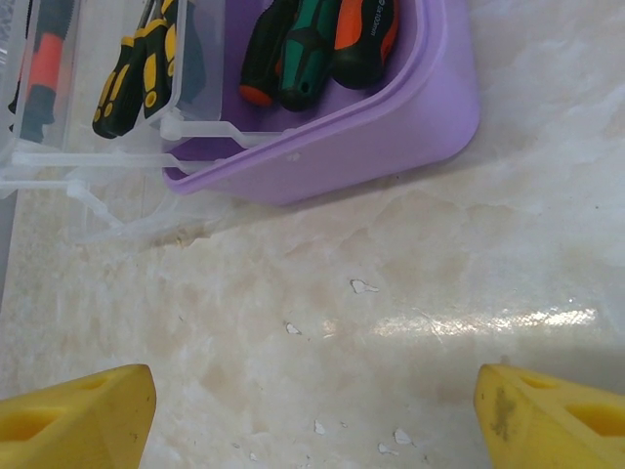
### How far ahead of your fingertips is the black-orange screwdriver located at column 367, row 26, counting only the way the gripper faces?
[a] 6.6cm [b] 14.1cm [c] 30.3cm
b

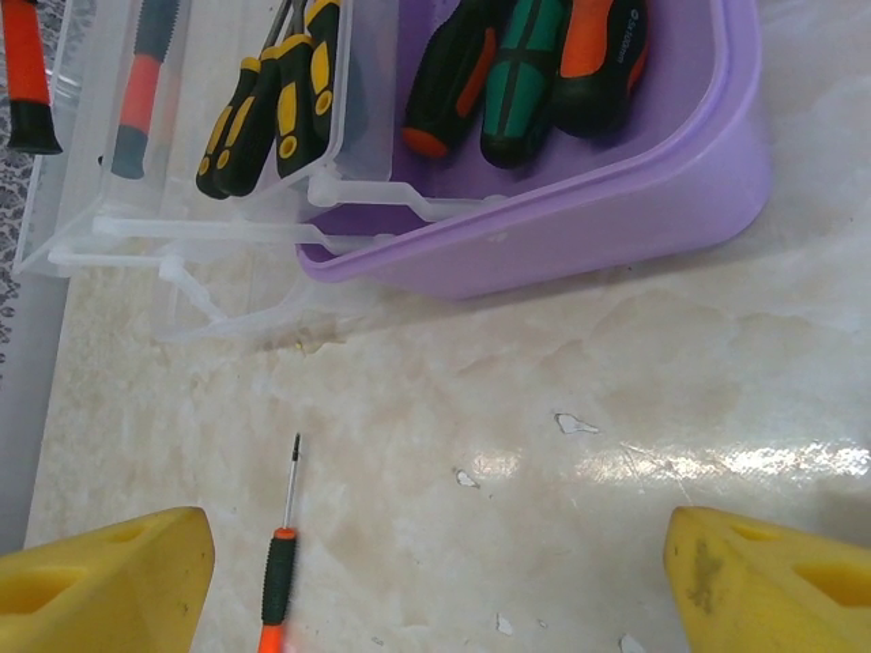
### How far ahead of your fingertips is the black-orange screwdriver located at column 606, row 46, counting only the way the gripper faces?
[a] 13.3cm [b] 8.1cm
a

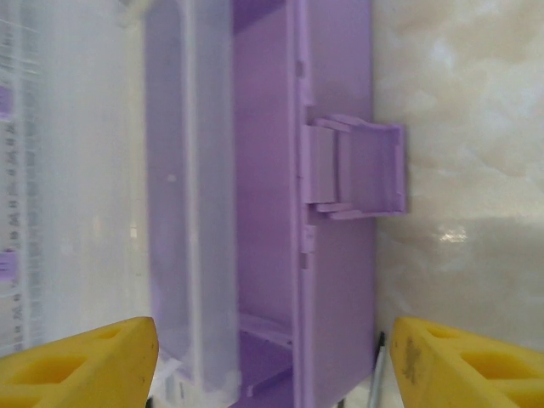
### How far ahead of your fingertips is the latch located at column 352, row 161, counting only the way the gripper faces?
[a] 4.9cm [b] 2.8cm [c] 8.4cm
c

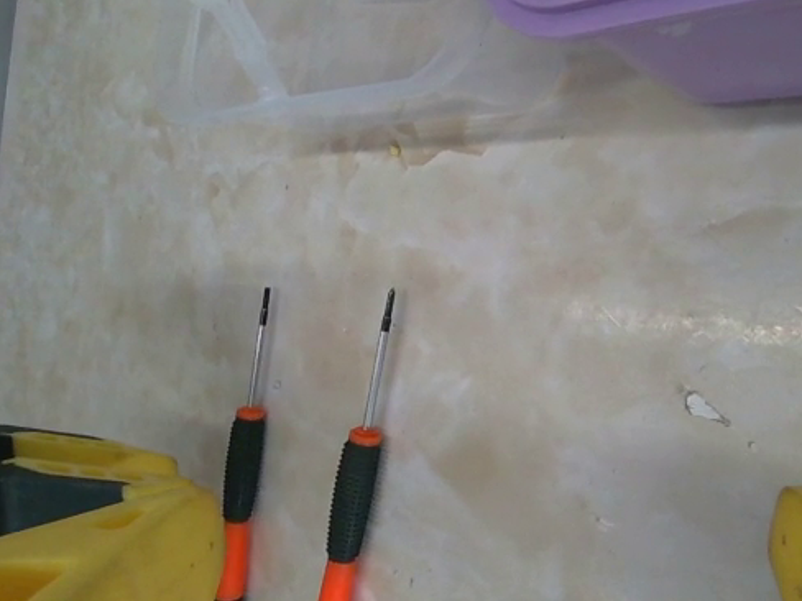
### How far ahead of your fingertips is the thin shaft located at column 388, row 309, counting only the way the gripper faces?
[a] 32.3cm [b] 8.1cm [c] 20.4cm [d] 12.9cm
d

